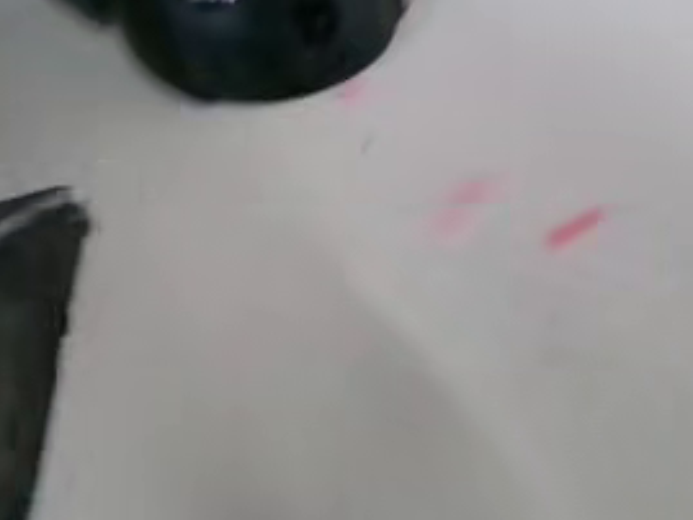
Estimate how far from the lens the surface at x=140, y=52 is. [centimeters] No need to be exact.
20
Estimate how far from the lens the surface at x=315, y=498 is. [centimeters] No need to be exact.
14
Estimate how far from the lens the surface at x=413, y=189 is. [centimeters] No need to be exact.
18
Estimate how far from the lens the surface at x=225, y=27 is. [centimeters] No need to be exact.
19
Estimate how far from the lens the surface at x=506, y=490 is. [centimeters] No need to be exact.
14
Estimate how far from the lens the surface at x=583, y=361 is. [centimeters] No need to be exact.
15
